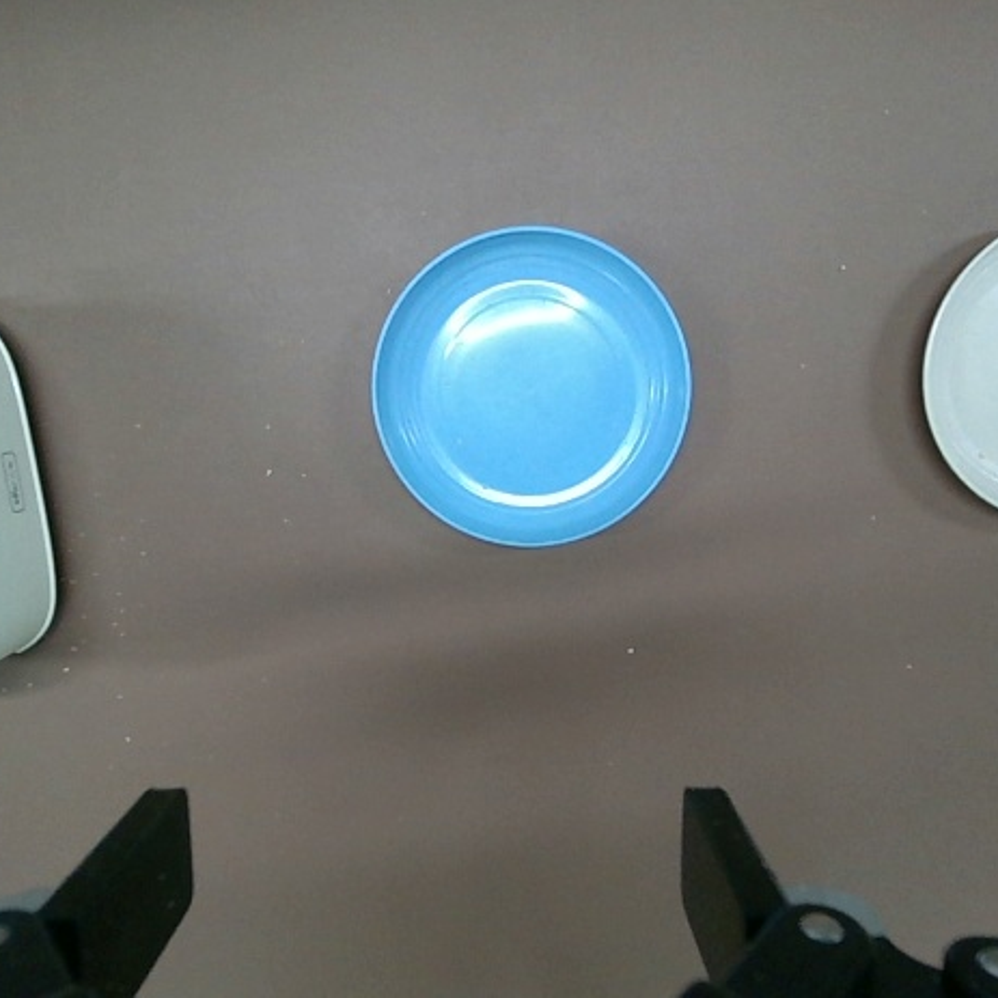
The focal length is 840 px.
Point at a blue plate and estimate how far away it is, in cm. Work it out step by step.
Pixel: (531, 384)
Edge pixels: (419, 499), (643, 274)
Apparent size = sqrt((643 - 419)^2 + (499 - 274)^2) = 317 px
Actual size: about 19.8 cm
Distance from the camera = focal length * actual size / apparent size = 840 * 19.8 / 317 = 52.5 cm
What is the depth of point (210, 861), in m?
0.59
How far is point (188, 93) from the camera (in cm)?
52.0
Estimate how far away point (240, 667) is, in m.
0.57
